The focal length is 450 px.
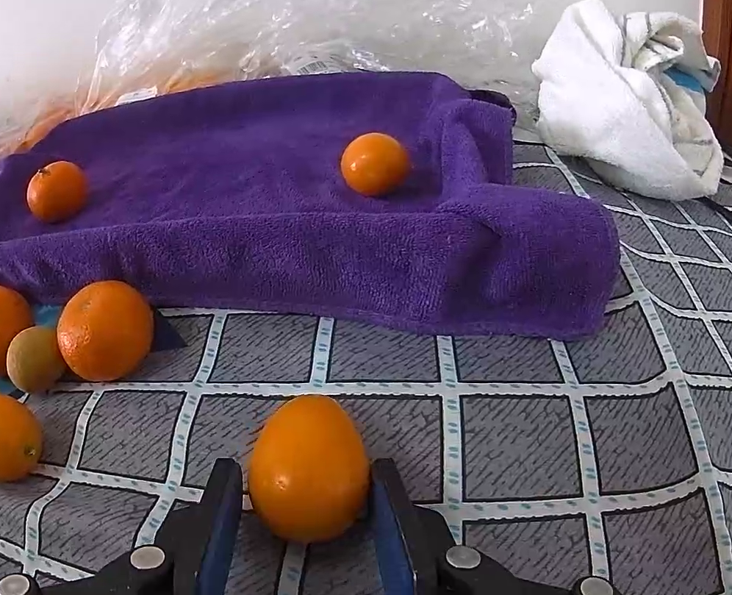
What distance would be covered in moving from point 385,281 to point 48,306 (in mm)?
167

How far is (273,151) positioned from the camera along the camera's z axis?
279 millimetres

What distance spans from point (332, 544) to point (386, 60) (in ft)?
1.120

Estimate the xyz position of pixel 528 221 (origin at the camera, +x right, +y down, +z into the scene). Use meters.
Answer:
(0.055, -0.026, 0.144)

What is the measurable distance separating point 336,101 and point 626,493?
0.980ft

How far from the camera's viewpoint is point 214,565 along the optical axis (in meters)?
0.070

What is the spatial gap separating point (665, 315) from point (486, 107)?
0.441 feet

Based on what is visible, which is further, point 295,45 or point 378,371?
point 295,45

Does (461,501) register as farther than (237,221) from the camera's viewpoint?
No

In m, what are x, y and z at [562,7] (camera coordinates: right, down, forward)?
(0.203, -0.291, 0.353)

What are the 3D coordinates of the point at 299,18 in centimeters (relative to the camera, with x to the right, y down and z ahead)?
(-5.1, -26.2, 36.2)

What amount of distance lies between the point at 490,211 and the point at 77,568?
17.5cm

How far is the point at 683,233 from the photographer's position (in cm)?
21.3

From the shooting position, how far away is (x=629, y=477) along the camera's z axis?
0.114 metres

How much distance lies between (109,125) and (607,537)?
1.371 feet

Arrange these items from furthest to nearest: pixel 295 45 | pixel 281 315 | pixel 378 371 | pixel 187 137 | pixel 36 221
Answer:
pixel 295 45 > pixel 187 137 > pixel 36 221 > pixel 281 315 > pixel 378 371

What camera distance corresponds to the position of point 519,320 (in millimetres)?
157

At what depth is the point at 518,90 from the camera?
0.350 metres

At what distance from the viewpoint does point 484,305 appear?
0.515 feet

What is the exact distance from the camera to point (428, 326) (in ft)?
0.529

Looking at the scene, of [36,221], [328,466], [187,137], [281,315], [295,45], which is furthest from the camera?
[295,45]

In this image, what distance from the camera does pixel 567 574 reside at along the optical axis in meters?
0.096

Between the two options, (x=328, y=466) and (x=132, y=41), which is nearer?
(x=328, y=466)
